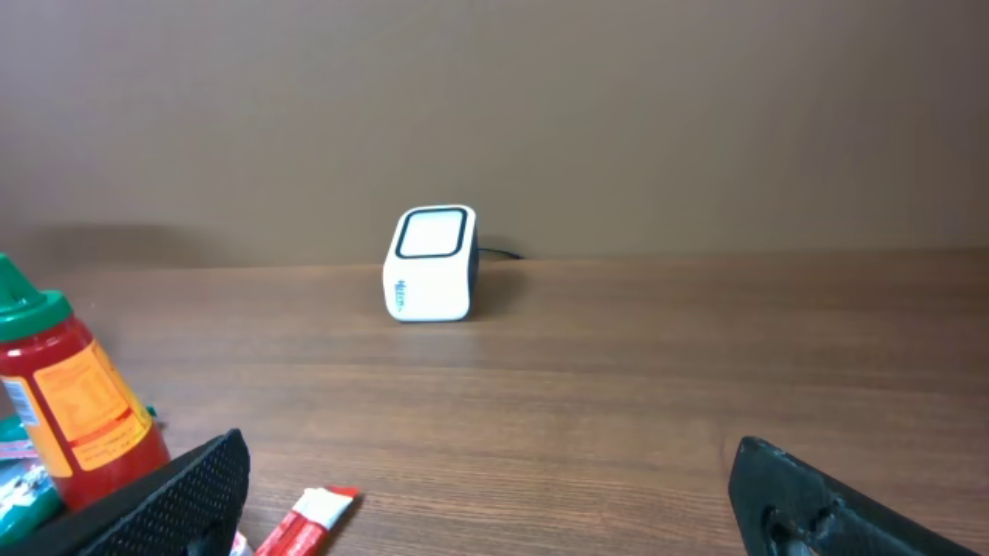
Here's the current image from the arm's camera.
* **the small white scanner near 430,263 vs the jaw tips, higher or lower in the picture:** higher
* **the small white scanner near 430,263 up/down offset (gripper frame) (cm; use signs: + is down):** 12.7
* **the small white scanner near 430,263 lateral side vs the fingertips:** left
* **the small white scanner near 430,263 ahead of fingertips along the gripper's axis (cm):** 39.5
